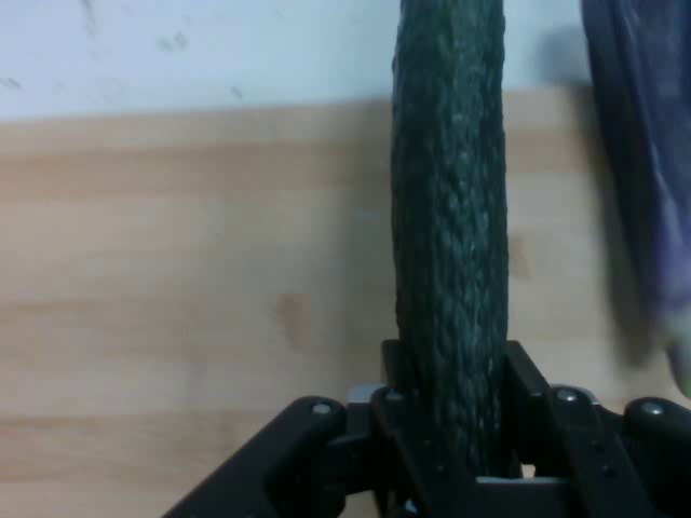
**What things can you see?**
I can see a long, dark green cucumber, a black gripper, a purple item at the right edge, and a wooden surface beside a white one.

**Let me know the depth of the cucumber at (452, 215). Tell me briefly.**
The cucumber at (452, 215) is at a depth of 15.6cm.

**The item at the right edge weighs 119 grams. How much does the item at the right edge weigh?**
The item at the right edge weighs 119 grams.

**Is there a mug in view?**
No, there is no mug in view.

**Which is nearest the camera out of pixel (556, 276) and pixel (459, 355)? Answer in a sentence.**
Between pixel (459, 355) and pixel (556, 276), the nearer to the camera turns out to be pixel (459, 355).

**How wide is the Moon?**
The Moon is about 3,474 kilometers in diameter.

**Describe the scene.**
A black gripper at the bottom has its fingers around a long, bumpy, dark green cucumber that runs up past the top of the photo. Below is a light wooden surface, with a white area with dark marks beyond it. A dark purple item is partly visible at the right edge.

